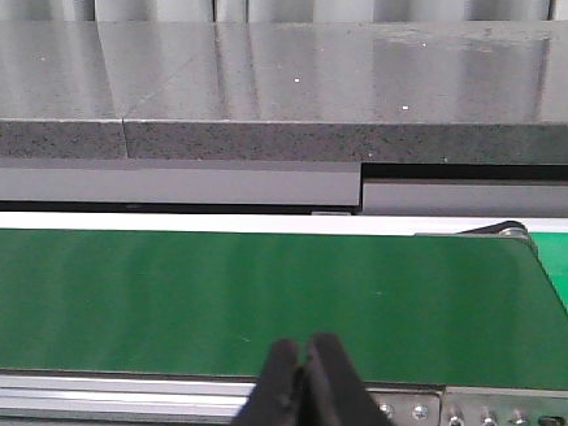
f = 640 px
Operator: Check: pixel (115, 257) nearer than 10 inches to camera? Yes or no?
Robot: No.
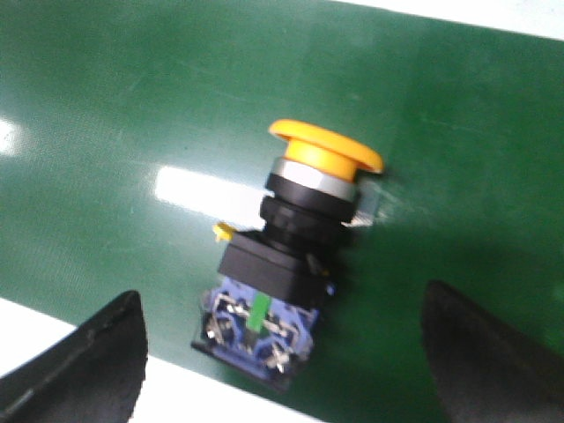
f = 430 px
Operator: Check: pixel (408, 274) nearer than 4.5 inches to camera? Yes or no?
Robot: No.
